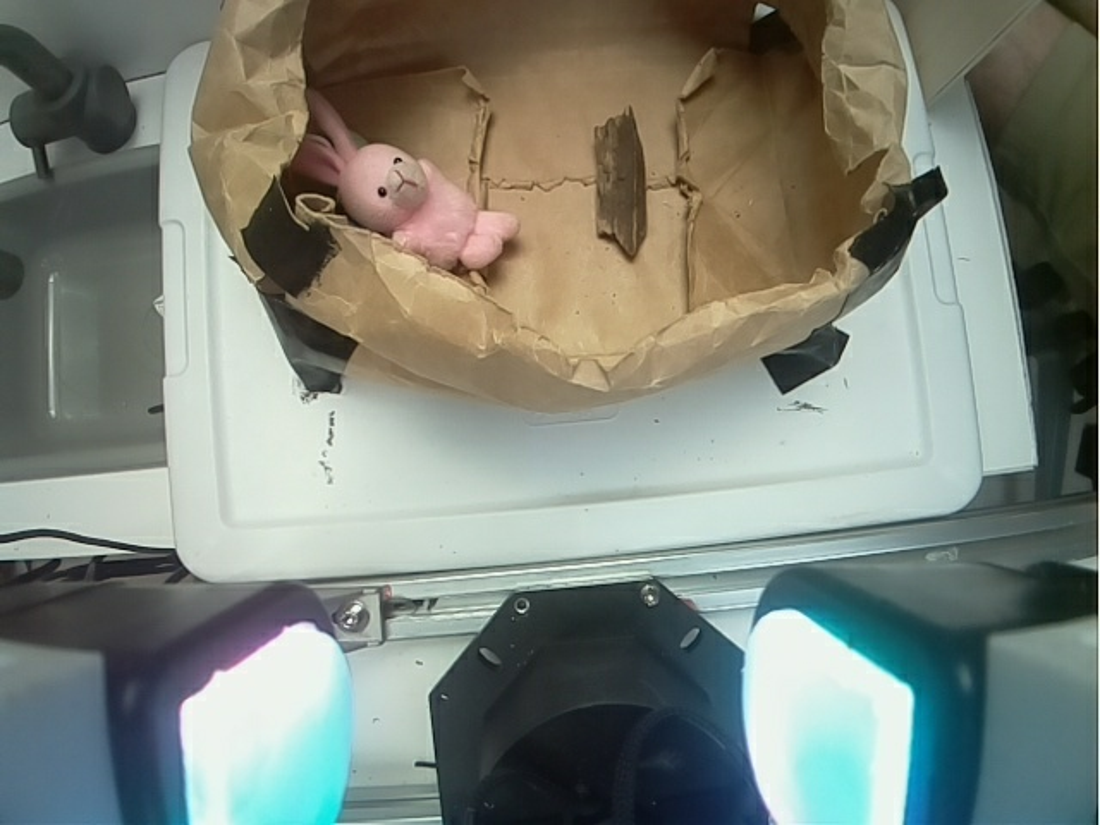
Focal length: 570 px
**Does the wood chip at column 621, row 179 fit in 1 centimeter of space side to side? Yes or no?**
No

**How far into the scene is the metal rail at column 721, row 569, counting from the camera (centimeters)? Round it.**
Roughly 28 centimeters from the viewpoint.

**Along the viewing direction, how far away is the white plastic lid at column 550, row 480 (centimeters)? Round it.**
The white plastic lid at column 550, row 480 sits about 28 centimeters away.

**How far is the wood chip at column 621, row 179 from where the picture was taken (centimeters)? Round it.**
Somewhere near 28 centimeters.

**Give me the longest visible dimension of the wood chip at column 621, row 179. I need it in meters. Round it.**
That's around 0.07 meters.

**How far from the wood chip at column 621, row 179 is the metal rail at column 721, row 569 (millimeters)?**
198 millimeters

